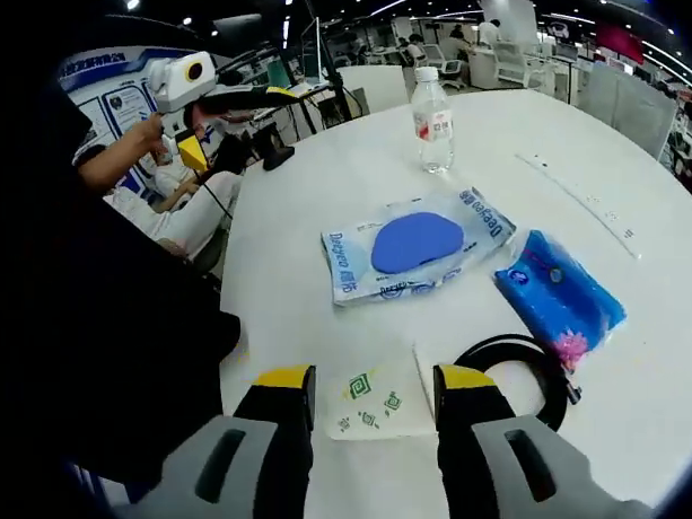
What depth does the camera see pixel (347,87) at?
Around 171.0 centimeters.
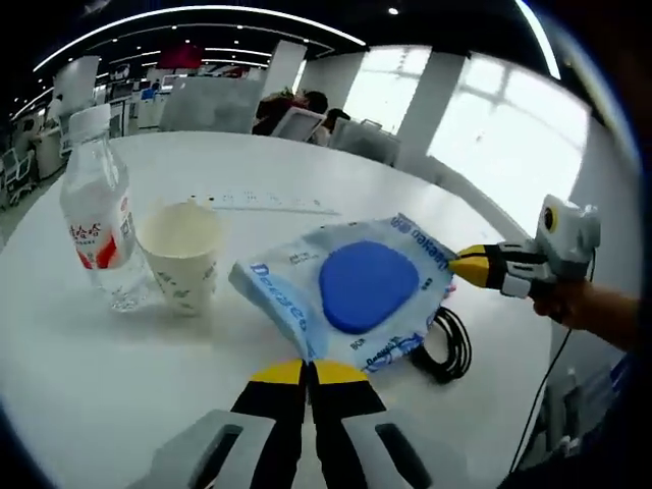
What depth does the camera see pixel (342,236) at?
Around 19.6 centimeters.
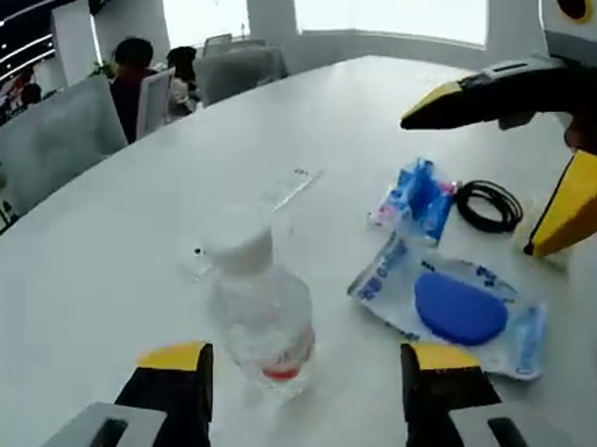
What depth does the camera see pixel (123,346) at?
Around 27.6 centimeters.
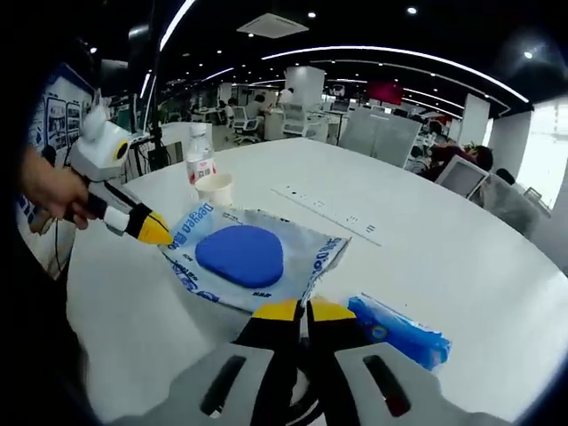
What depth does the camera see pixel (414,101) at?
Around 408.2 centimeters.
